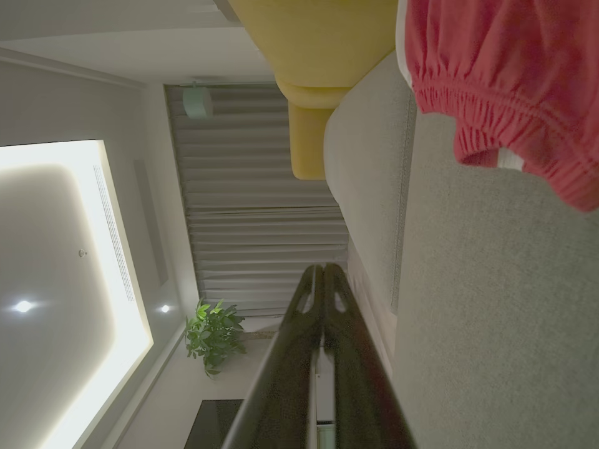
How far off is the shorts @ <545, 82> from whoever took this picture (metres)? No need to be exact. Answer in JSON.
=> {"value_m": 0.1}
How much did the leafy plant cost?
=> The photo can't tell us what the plant cost.
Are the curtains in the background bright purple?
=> No, they're grey.
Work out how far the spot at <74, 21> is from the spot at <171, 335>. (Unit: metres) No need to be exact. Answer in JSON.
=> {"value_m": 3.1}
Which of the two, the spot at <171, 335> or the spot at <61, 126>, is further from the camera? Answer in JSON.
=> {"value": "spot at <171, 335>"}
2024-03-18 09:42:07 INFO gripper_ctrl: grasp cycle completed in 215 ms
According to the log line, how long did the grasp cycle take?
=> 215 ms
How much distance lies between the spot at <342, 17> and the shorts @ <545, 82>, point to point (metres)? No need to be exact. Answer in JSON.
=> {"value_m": 0.6}
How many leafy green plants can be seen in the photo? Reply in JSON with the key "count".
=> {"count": 1}
